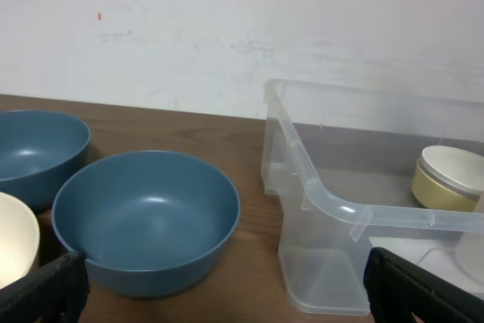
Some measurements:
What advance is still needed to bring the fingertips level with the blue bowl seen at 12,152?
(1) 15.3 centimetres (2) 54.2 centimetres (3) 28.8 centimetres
3
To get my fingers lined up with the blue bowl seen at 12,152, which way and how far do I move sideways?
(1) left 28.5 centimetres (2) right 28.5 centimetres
1
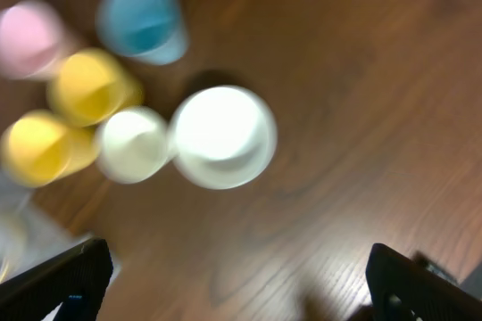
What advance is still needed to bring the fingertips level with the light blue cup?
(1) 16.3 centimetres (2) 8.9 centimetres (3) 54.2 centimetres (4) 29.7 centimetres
4
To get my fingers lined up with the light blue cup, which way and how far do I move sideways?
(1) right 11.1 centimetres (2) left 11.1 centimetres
2
